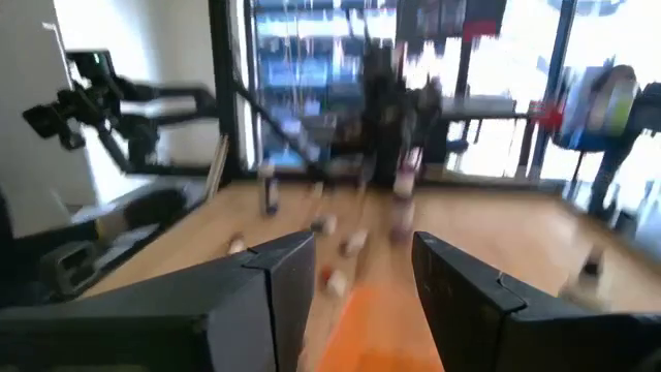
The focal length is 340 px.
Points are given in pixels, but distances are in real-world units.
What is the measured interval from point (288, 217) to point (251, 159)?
0.244 meters

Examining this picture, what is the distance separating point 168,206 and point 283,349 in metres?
0.663

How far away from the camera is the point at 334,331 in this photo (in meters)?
0.344

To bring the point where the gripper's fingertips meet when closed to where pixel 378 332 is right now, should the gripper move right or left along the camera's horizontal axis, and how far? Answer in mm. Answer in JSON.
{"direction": "right", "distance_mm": 31}

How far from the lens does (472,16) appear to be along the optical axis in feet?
3.533

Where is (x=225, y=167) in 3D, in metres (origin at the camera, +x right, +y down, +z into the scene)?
(-0.259, -0.043, 0.775)

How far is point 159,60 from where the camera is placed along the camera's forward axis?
102.83 inches

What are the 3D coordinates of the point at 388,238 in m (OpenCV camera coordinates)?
(0.082, 0.083, 0.539)

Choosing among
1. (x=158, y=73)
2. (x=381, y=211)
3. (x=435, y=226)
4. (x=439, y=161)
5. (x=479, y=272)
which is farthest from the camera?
(x=158, y=73)

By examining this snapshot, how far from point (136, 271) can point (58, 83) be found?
258.7 centimetres

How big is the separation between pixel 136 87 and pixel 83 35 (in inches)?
87.08

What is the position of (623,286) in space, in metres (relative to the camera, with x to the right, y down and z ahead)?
(0.362, 0.127, 0.421)

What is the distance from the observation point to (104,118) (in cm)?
68.1

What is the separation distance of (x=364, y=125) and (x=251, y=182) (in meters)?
0.341

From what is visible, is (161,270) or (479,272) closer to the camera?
(479,272)

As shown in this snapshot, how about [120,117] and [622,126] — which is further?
[622,126]

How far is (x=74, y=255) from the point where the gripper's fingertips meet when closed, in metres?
0.425

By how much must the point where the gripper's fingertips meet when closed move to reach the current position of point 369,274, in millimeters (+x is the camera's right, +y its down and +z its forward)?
(31, 97, 334)

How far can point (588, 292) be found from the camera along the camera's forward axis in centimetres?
40.5

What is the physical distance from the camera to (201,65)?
9.064 feet

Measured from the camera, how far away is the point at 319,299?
39.2 cm

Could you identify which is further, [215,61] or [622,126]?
[622,126]

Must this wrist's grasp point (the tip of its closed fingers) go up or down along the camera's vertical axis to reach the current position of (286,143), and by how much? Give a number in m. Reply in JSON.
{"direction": "up", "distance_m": 0.116}

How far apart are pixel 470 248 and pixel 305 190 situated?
1.221 ft

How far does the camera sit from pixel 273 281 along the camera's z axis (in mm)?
67

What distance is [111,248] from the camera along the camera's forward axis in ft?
1.508

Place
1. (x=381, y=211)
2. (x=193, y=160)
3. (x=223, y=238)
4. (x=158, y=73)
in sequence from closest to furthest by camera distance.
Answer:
(x=223, y=238)
(x=381, y=211)
(x=193, y=160)
(x=158, y=73)
